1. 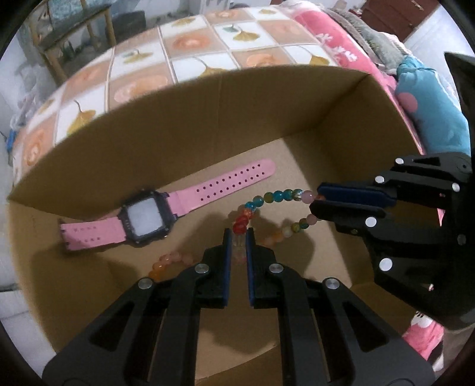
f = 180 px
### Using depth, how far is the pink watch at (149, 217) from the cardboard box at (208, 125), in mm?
91 millimeters

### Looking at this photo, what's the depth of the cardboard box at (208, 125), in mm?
109 millimeters

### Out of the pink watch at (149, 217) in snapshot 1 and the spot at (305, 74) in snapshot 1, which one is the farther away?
the pink watch at (149, 217) in snapshot 1

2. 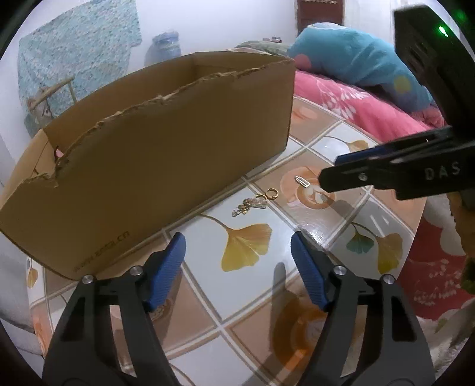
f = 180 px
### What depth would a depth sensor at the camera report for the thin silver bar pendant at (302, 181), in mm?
186 millimeters

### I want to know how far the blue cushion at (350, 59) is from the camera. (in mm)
307 millimeters

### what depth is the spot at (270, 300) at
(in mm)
112 millimeters

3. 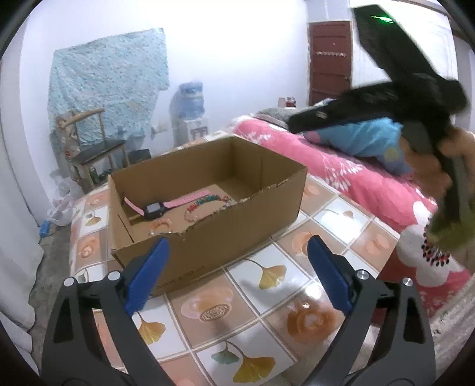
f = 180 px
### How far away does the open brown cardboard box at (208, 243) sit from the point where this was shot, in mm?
218 millimeters

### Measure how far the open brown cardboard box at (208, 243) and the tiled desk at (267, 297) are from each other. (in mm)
111 millimeters

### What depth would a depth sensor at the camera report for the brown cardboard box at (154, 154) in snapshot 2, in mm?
110 millimeters

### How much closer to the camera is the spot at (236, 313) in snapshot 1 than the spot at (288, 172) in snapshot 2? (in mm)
49 millimeters

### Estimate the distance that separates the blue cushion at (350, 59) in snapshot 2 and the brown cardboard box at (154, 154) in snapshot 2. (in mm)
496 millimeters

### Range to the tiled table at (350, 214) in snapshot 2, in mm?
155 millimeters

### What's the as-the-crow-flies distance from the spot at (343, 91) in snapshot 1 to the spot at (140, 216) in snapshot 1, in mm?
224 millimeters

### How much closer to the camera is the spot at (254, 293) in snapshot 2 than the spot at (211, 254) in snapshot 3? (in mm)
117 millimeters

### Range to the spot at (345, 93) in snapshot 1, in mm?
145 millimeters

